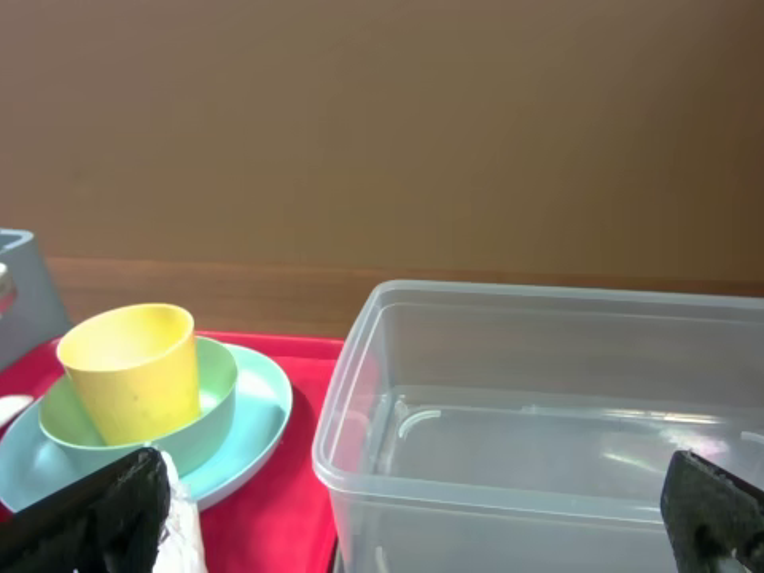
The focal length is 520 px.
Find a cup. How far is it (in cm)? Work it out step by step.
Position in the image: (128, 350)
Opposite edges: (119, 309), (145, 437)
Apparent size = √((145 − 119)² + (437 − 309)²) = 131 px
True size ≈ 8.4 cm
Distance from the camera = focal length × true size / apparent size = 520 × 8.4 / 131 = 33.3 cm
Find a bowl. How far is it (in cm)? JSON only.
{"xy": [191, 443], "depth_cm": 30.7}
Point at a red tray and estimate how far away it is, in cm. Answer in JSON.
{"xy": [269, 526], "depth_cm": 29.3}
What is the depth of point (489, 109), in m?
0.550
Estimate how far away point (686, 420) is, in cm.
37.4
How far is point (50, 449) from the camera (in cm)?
33.2
